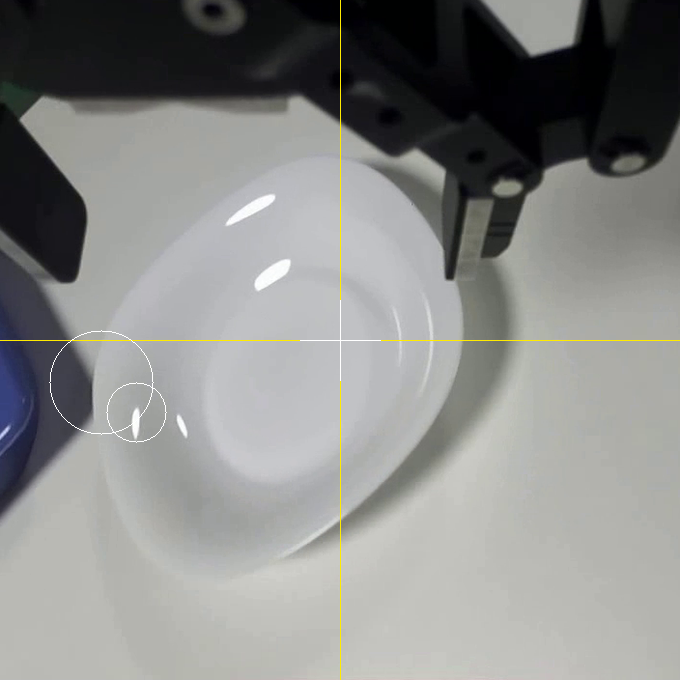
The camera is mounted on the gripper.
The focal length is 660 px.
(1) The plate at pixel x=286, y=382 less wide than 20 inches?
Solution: yes
